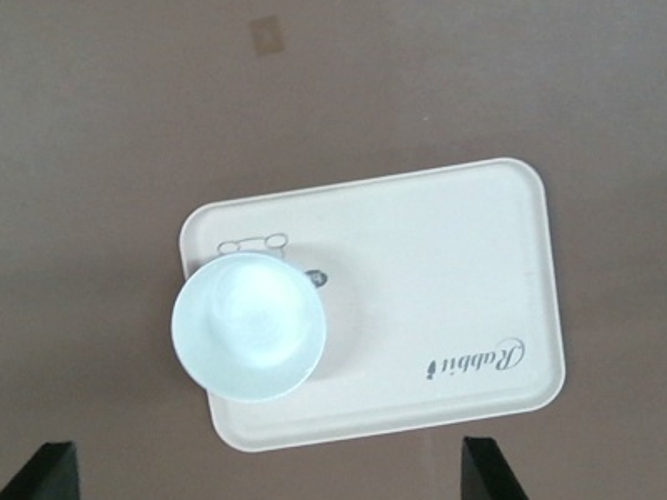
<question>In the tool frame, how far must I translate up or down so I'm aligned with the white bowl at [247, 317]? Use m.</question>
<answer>down 0.062 m</answer>
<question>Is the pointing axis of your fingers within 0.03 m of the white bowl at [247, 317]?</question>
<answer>no</answer>
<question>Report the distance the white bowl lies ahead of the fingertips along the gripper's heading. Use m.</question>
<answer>0.368 m</answer>
